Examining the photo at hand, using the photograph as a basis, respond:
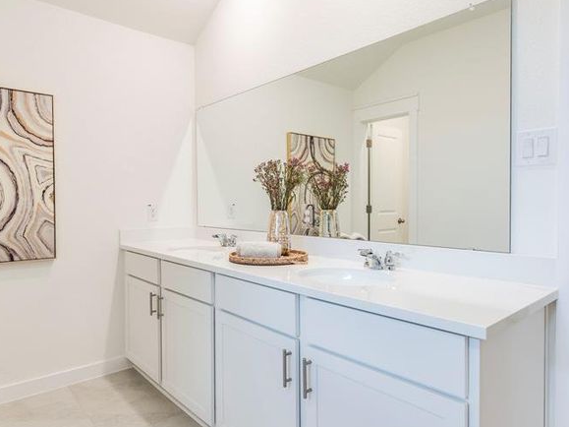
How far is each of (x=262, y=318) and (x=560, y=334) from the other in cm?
100

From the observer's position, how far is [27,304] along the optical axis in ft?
8.19

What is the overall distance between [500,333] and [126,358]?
2.55 meters

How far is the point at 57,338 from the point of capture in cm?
261

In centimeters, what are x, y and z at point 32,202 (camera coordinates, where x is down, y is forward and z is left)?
(-7, 246, 149)

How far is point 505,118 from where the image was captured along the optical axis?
143cm

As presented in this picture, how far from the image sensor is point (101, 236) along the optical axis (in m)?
2.75

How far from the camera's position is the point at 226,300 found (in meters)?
1.76

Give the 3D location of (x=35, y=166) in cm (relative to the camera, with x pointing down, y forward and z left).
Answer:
(-28, 247, 148)

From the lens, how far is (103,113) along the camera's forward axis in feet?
8.96

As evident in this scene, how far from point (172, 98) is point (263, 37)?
0.92m

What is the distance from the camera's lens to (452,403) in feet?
3.21

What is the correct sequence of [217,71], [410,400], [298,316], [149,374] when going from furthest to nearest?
[217,71] → [149,374] → [298,316] → [410,400]

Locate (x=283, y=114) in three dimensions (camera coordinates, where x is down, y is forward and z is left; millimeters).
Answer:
(-578, 2376, 3)

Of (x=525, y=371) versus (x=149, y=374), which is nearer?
(x=525, y=371)

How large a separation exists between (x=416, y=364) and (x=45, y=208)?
2343 millimetres

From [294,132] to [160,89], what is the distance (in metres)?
1.25

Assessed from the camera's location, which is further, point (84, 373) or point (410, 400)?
point (84, 373)

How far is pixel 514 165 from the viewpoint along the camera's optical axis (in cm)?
142

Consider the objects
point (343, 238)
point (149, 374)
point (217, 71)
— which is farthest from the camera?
point (217, 71)

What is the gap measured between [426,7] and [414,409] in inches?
59.2

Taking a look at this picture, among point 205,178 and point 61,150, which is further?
point 205,178

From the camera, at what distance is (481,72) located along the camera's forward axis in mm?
1505
